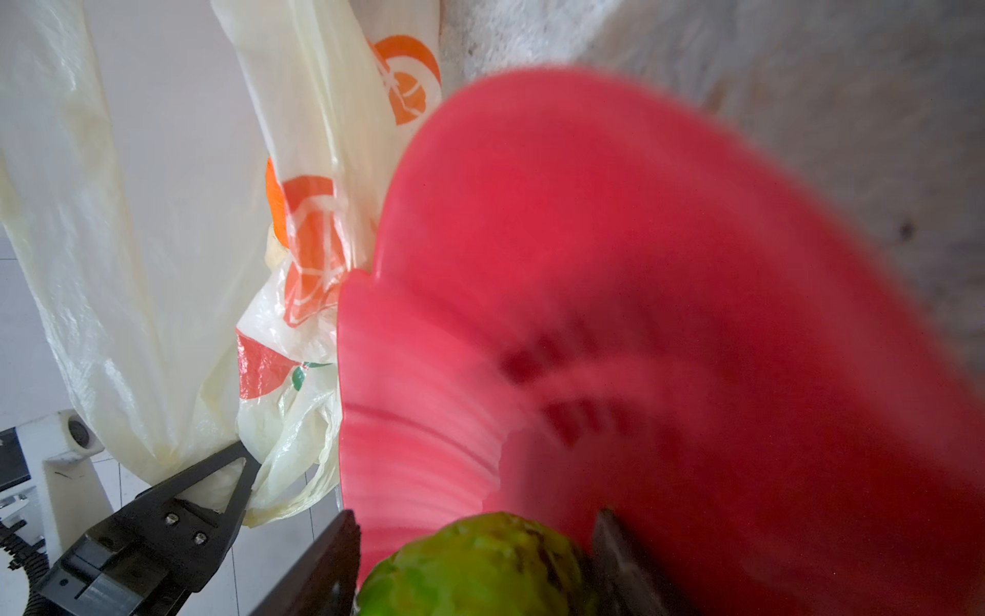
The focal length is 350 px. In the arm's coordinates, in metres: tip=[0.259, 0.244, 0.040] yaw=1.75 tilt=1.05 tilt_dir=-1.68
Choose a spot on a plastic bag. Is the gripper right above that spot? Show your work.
Plastic bag: at (134, 239)
Going straight down, the gripper lands at: (545, 492)
Offset right in the picture: about -0.220 m
Offset up in the picture: about 0.071 m
Picture right, in the arm's axes = (cos(yaw), sin(yaw)) = (cos(1.75), sin(1.75)) = (-0.178, 0.984)
Picture up, in the arm's axes = (-sin(yaw), cos(yaw)) = (-0.984, -0.178)
Move = offset right * picture right + offset up * picture up = -0.220 * (-0.178, 0.984) + 0.071 * (-0.984, -0.178) = (-0.031, -0.229) m
New position = tip + move = (0.259, 0.244) + (-0.031, -0.229) = (0.228, 0.015) m
Length of the move = sqrt((-0.031)^2 + (-0.229)^2) = 0.231 m
Lined up (within 0.02 m)? 0.231 >= 0.02, so no
